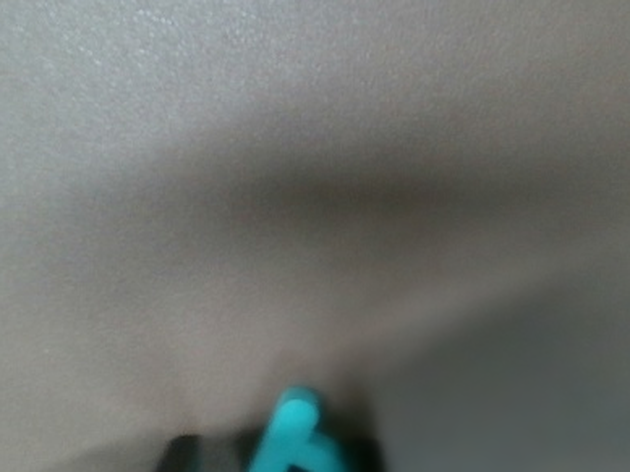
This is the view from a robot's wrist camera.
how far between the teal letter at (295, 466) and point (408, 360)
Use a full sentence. In the real scene, the teal letter at (295, 466) and point (408, 360) are separated by 3.8 cm, point to point.
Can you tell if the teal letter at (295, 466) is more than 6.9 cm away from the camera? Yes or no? yes
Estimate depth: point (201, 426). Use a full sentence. From the viewpoint of this photo, point (201, 426) is 15.4 cm away.
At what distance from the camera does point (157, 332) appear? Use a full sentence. In this image, the depth of point (157, 332) is roughly 14.9 cm.
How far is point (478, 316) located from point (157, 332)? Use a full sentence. As the crow flies, point (478, 316) to point (157, 332) is 7.6 cm.
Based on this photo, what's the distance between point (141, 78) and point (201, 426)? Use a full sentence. A straight line from point (141, 78) to point (201, 426) would be 8.4 cm long.
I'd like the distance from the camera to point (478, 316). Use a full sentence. The distance between the lens and point (478, 316) is 15.0 cm.
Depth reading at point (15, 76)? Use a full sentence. The distance from the camera to point (15, 76) is 13.5 cm.
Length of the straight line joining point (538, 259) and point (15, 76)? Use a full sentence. Taking depth into account, point (538, 259) and point (15, 76) are 12.5 cm apart.
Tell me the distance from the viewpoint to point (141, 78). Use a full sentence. Point (141, 78) sits 13.6 cm from the camera.
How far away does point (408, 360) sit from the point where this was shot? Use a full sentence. Relative to the camera, point (408, 360) sits at a depth of 15.2 cm.
